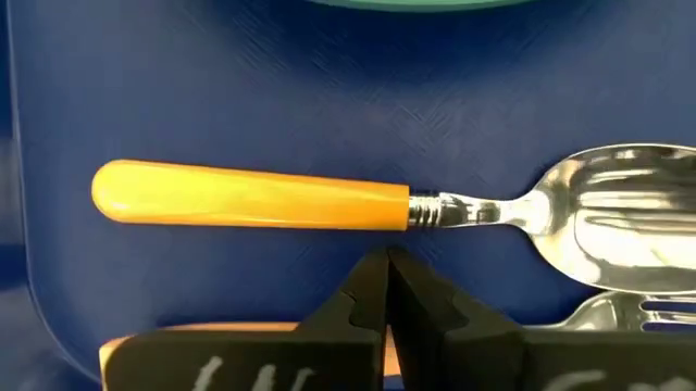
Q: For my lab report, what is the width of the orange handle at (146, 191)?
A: 16 millimeters
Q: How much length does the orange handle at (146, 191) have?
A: 93 millimeters
